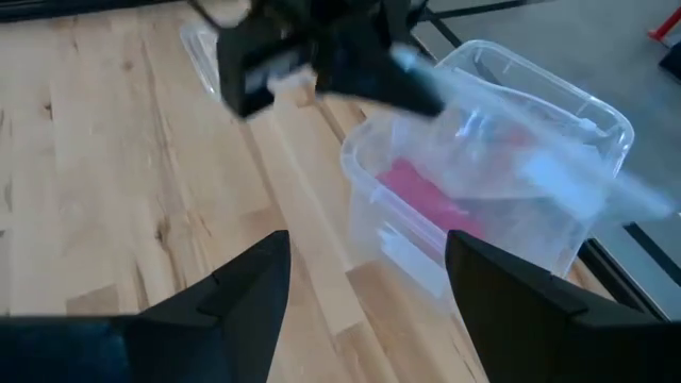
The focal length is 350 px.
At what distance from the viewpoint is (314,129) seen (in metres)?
0.477

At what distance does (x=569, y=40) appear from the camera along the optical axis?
7.152ft

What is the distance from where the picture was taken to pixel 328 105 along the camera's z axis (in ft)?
1.651

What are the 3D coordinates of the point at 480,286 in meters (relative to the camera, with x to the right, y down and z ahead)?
(0.035, 0.024, 0.086)

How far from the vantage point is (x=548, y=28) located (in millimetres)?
2239

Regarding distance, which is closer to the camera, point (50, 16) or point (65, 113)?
point (65, 113)

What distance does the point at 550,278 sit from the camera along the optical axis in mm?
73

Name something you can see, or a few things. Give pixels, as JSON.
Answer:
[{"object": "pink bandage", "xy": [427, 197]}, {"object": "clear plastic box", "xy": [576, 117]}, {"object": "wrapper", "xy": [511, 144]}]

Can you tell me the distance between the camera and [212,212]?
39.4cm

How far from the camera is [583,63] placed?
6.793ft

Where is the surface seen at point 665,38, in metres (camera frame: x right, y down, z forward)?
(2.165, -1.007, 2.284)

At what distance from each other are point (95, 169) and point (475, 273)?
0.462 metres

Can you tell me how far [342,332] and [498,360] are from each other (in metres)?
0.272

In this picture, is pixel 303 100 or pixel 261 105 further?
pixel 303 100

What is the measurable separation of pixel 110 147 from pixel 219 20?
0.970 ft

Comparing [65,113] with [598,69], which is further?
[598,69]

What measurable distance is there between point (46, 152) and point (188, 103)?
177mm

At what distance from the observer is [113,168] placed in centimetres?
41.4
